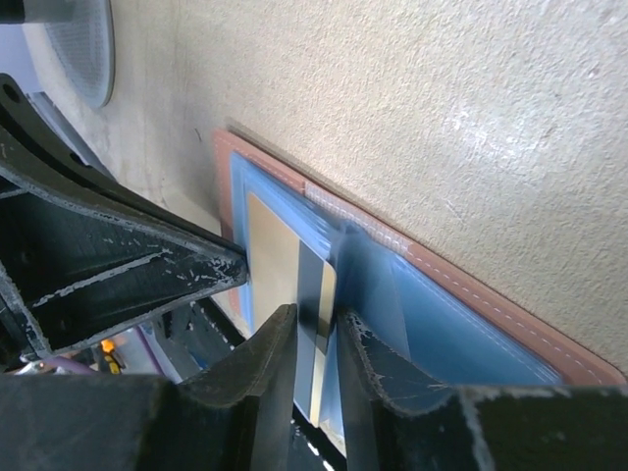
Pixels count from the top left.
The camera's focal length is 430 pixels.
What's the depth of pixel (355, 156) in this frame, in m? Approximately 0.126 metres.
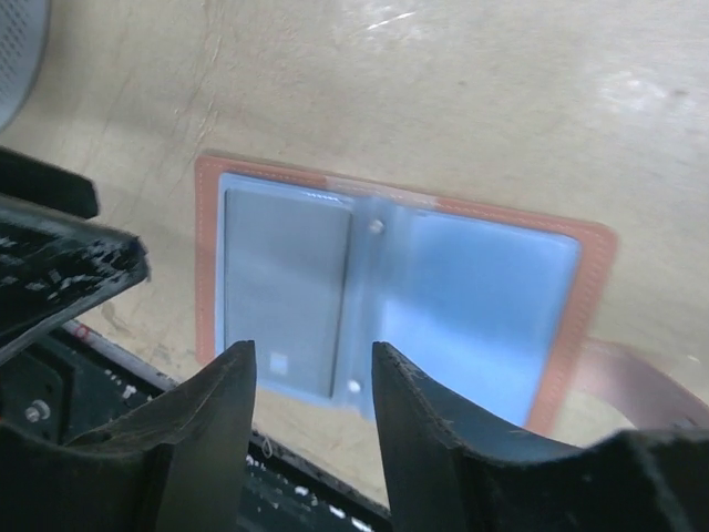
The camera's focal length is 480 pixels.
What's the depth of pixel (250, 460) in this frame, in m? Approximately 0.246 metres.
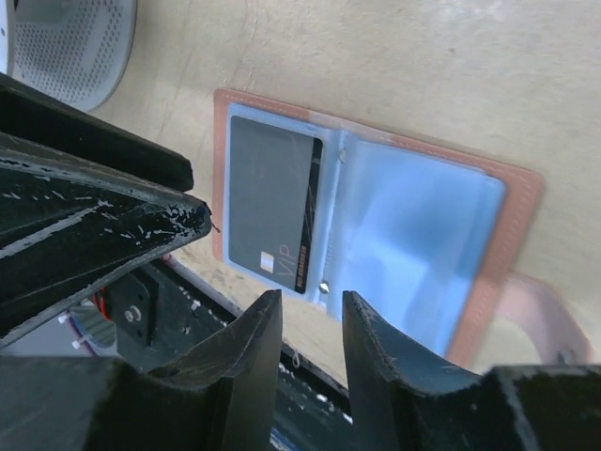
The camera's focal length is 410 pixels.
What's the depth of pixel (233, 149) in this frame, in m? Approximately 0.217 metres.
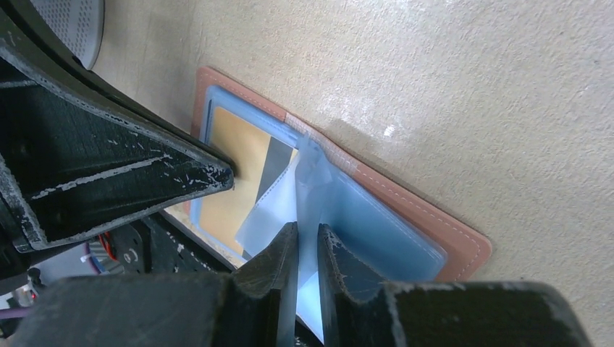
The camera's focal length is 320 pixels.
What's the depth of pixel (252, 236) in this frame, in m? Approximately 0.189 metres.
